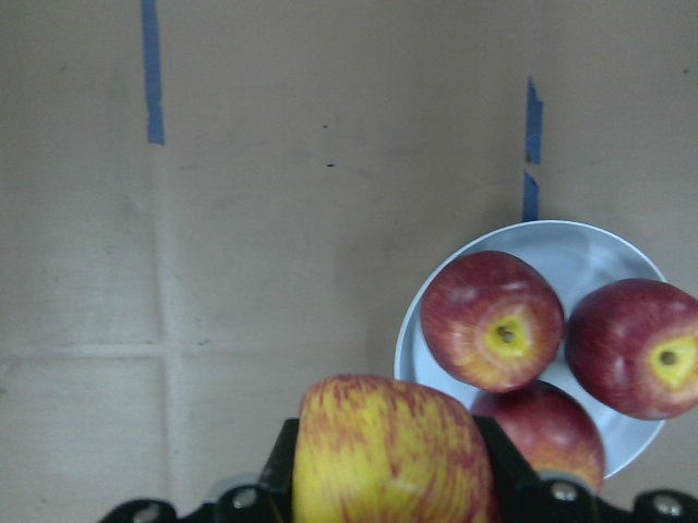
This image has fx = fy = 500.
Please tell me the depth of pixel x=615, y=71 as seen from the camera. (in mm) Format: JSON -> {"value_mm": 310}
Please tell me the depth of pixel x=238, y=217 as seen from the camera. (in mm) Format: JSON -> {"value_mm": 320}
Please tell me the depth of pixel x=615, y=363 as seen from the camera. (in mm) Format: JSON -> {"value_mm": 268}
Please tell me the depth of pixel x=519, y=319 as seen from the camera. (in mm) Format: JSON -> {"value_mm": 260}
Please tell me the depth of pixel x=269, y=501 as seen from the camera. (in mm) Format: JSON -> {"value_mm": 108}
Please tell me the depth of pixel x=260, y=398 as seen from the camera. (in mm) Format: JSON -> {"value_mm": 338}
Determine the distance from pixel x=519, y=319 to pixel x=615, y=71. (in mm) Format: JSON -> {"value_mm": 173}
